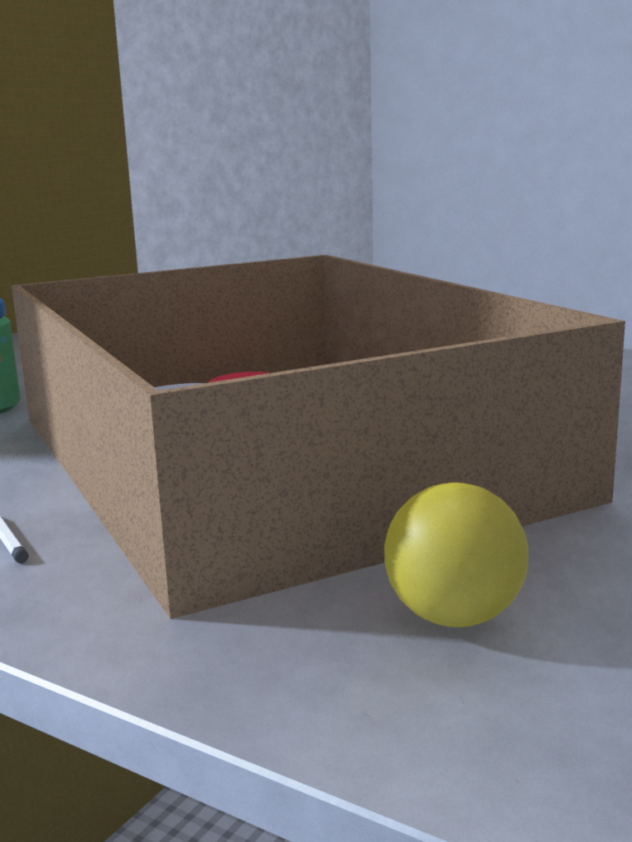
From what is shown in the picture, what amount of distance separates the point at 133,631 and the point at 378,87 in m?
5.037

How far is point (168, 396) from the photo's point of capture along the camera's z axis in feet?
1.445

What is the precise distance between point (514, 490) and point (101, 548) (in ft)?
0.829

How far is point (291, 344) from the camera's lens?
0.906m

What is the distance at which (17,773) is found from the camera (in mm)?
1289

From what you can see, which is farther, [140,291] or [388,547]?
[140,291]

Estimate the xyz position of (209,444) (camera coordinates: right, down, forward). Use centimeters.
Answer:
(-5.3, 1.2, 45.7)

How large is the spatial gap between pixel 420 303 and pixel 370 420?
0.282 metres

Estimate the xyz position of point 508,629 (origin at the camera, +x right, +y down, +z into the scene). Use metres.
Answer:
(0.095, 0.103, 0.452)

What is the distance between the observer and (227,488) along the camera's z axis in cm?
46.8

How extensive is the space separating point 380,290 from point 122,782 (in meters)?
1.042

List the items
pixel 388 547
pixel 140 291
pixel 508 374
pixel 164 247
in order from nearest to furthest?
1. pixel 388 547
2. pixel 508 374
3. pixel 140 291
4. pixel 164 247

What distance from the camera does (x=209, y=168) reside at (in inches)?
178.96

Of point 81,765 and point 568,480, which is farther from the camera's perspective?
point 81,765

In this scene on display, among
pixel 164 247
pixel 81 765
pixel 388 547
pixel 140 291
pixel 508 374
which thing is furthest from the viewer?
pixel 164 247

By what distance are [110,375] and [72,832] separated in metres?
1.140

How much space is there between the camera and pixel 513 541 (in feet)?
1.410

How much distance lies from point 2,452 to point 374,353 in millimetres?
333

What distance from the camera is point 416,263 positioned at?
5.159 m

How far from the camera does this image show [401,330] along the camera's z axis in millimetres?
789

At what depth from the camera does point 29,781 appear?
131.0 cm

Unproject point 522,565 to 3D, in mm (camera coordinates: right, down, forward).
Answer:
(97, 68, 433)

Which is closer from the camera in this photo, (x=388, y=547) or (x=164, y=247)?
(x=388, y=547)
